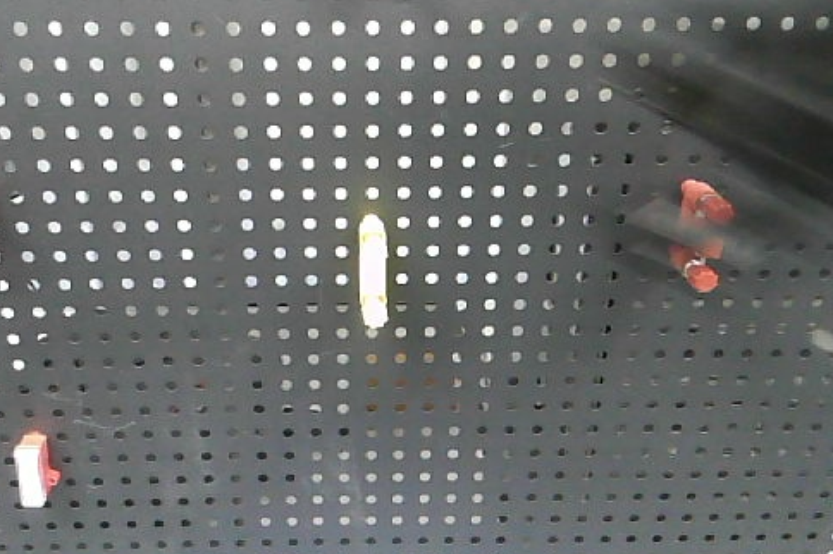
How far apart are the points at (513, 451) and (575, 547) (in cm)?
8.7
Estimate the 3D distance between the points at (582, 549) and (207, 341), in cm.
26.5
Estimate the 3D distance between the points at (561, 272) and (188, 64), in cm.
21.3
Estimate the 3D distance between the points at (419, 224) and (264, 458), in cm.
16.5
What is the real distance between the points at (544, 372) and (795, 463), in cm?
16.6
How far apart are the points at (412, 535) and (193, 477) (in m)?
0.137
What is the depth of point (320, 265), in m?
0.440
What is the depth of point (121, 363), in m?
0.459
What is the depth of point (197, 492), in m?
0.500
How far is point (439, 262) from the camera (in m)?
0.441
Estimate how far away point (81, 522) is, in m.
0.509
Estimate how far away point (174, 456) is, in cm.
48.9
